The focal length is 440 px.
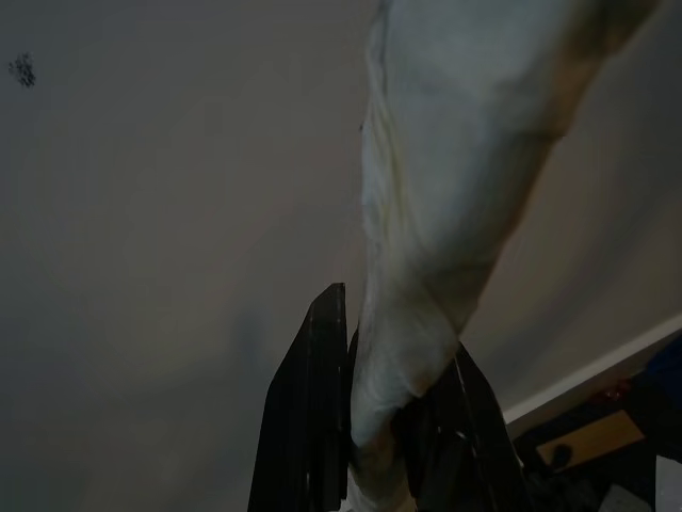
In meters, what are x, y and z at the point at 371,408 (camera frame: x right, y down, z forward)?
(0.004, 0.025, 0.070)

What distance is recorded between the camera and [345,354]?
0.076m

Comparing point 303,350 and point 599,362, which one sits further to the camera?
point 599,362

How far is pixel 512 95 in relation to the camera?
5.5 centimetres

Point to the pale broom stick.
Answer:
[437, 213]

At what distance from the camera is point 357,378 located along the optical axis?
0.238ft

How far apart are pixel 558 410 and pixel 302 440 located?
0.717 metres

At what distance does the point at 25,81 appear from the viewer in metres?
0.222

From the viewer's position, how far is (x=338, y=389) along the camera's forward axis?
0.230 ft

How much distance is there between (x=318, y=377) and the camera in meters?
0.072

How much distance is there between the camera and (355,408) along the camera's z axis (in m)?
0.071

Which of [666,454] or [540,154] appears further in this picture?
[666,454]

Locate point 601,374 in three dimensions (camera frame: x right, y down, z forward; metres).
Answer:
(0.368, 0.175, 0.625)

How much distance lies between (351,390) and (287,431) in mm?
13

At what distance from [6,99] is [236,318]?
0.675ft

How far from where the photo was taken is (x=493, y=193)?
0.060 meters

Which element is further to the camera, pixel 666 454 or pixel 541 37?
pixel 666 454

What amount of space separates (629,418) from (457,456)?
2.522 feet
